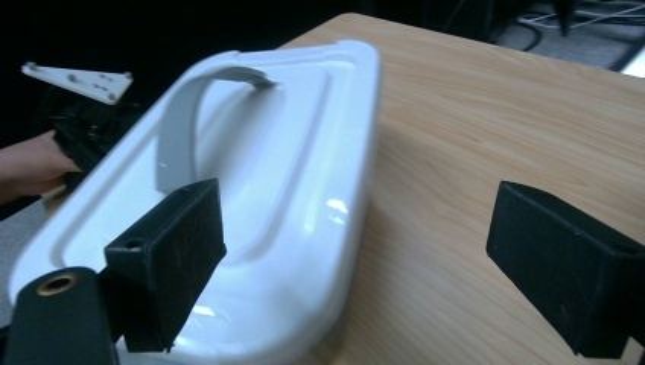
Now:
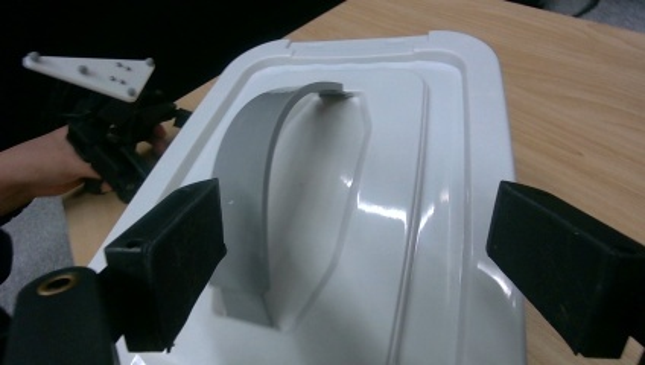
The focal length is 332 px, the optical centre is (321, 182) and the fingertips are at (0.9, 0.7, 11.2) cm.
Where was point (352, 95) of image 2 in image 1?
[277, 84]
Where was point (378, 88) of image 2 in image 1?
[295, 79]
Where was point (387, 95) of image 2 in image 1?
[300, 82]
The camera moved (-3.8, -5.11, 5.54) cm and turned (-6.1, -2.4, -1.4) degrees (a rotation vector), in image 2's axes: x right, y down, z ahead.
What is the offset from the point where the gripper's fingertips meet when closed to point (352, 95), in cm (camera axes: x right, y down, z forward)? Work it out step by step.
Match in image 1: (277, 84)
Lens distortion: small
With the camera's turn undone = (277, 84) rotated by (6.1, 2.4, 1.4) degrees = (293, 44)
Disparity in x = 293 - 352 = -59 px
Pixels from centre = 293 - 321 = -28 px
Depth = (focal length * move right - pixels from centre * move ahead) / disparity = (332 * (-3.8) - (-28) * 5.54) / (-59) = (-1261.6 - (-155.12)) / (-59) = -1106.48 / (-59) = 18.8 cm
Right of the camera = (x - centre x) * depth / focal length = (352 - 321) * 18.8 / 332 = 1.8 cm
Down from the camera = (y - centre y) * depth / focal length = (95 - 182) * 18.8 / 332 = -4.9 cm
Offset = (right, down, depth) - fingertips = (1.8, -4.9, 18.8) - (0.9, 0.7, 11.2) = (0.9, -5.6, 7.6) cm
Is that point where the fingertips would close? no
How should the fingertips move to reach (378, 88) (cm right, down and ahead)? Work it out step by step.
Match in image 1: (295, 79)
Lens distortion: small
With the camera's turn undone = (295, 79) rotated by (6.1, 2.4, 1.4) degrees = (311, 39)
Disparity in x = 311 - 378 = -67 px
Pixels from centre = 311 - 321 = -10 px
Depth = (focal length * move right - pixels from centre * move ahead) / disparity = (332 * (-3.8) - (-10) * 5.54) / (-67) = (-1261.6 - (-55.4)) / (-67) = -1206.2 / (-67) = 18.0 cm
Right of the camera = (x - centre x) * depth / focal length = (378 - 321) * 18.0 / 332 = 3.1 cm
Down from the camera = (y - centre y) * depth / focal length = (88 - 182) * 18.0 / 332 = -5.1 cm
Offset = (right, down, depth) - fingertips = (3.1, -5.1, 18.0) - (0.9, 0.7, 11.2) = (2.2, -5.8, 6.8) cm
Is that point where the fingertips would close? no
